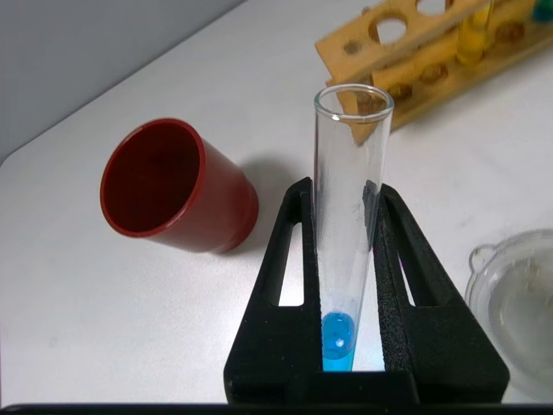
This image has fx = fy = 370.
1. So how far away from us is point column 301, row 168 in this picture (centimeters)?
31.2 centimeters.
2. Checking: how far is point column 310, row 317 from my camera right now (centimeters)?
8.0 centimeters.
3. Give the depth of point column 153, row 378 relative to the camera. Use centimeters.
30.9 centimeters.
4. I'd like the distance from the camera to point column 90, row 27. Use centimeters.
37.5 centimeters.
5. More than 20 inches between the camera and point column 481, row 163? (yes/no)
No.
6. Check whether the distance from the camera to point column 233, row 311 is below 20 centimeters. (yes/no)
No.
